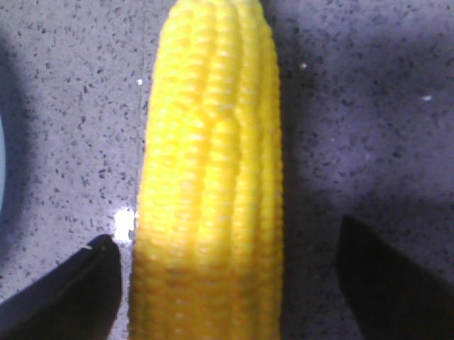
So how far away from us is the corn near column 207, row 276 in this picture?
Around 9.3 cm
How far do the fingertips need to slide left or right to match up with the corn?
0.7 cm left
